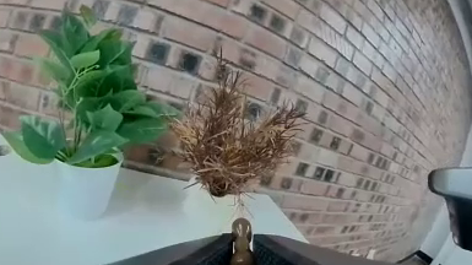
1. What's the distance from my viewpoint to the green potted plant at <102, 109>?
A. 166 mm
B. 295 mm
A
